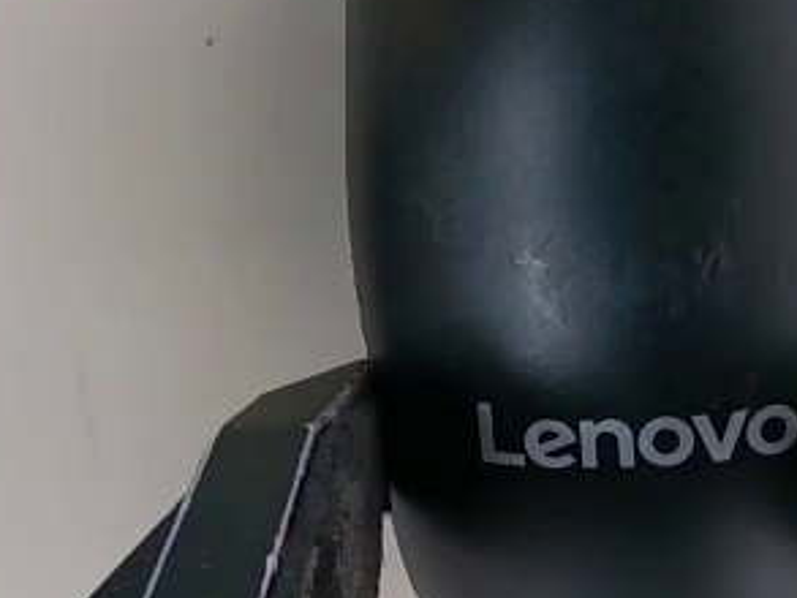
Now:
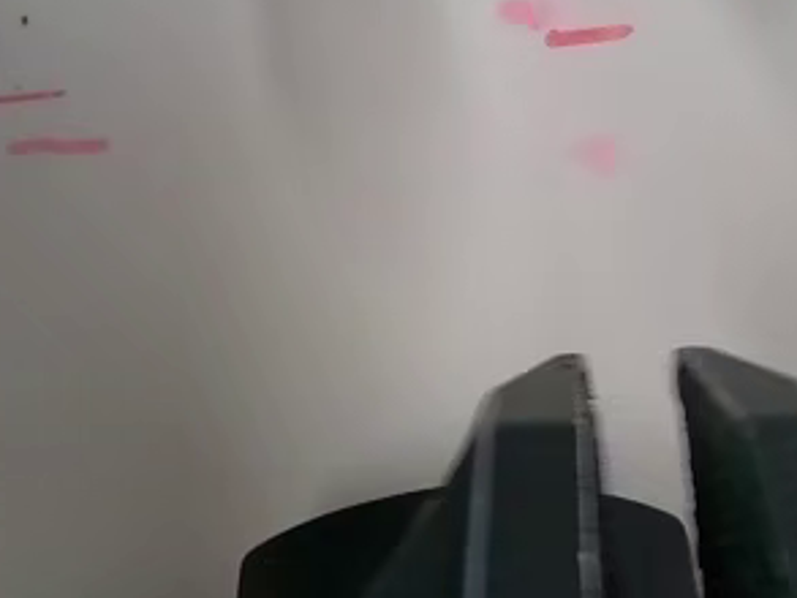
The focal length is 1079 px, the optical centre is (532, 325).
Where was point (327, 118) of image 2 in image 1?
out of view
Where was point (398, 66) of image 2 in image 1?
out of view
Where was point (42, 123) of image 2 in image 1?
out of view
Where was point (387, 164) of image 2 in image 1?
out of view
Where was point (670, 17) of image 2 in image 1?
out of view
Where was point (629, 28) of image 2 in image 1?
out of view
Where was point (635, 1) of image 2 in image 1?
out of view
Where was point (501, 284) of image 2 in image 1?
out of view
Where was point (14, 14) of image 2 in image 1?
out of view
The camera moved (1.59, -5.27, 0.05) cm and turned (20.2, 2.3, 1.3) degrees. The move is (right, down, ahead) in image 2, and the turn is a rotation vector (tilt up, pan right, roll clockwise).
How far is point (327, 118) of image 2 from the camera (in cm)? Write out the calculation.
Same point in image 1: out of view, so can't triangulate
Depth ≈ 17.4 cm
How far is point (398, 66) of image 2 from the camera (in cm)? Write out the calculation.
Same point in image 1: out of view, so can't triangulate
Depth ≈ 17.8 cm
